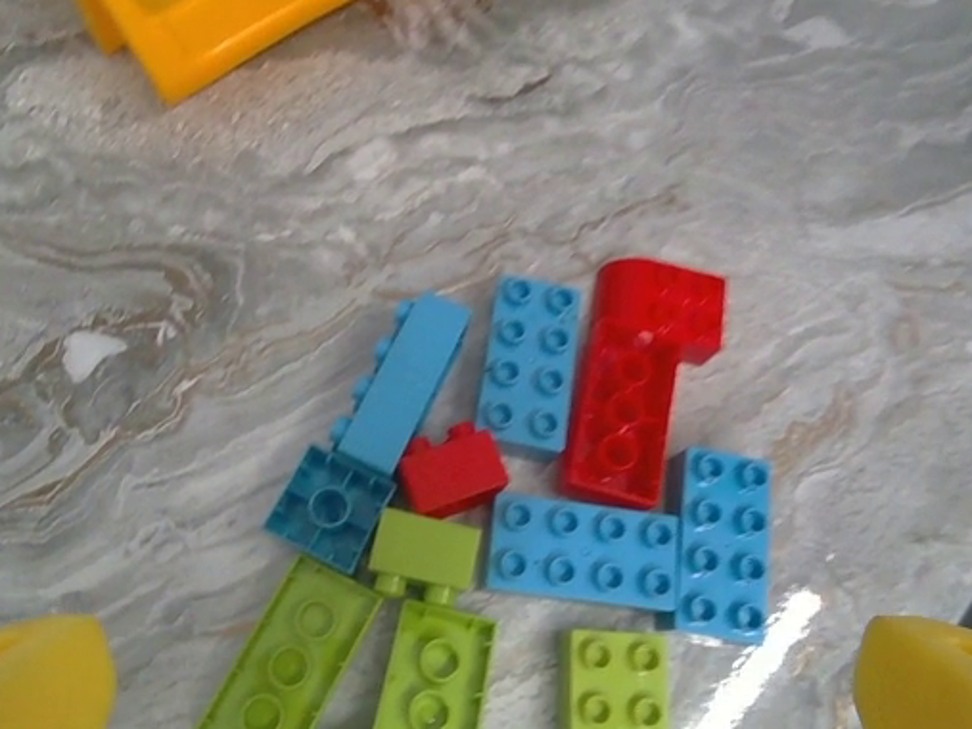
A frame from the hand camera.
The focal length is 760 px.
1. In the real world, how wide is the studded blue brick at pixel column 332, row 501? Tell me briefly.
3.2 cm
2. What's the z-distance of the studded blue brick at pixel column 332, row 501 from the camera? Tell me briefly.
Around 24.4 cm.
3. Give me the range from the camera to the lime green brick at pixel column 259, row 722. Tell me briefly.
About 22.9 cm from the camera.
